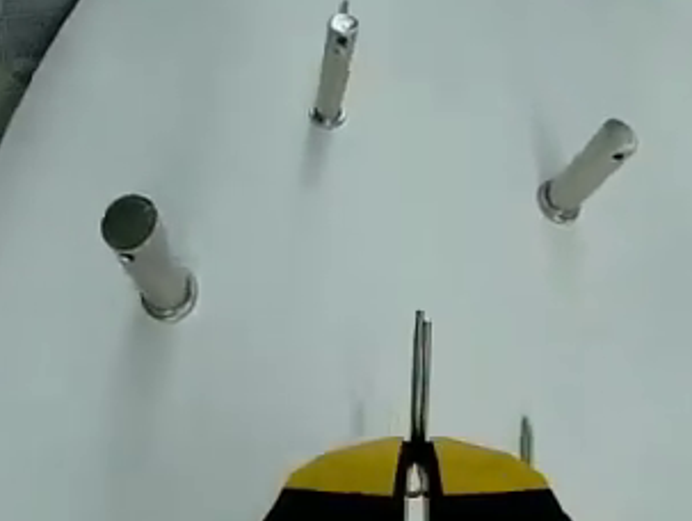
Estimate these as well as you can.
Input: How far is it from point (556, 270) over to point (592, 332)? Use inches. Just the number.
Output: 1.5
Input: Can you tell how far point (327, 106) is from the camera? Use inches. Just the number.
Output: 9.2
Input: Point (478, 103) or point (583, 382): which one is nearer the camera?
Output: point (583, 382)
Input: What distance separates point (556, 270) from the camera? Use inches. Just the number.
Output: 9.0
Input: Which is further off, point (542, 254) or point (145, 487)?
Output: point (542, 254)
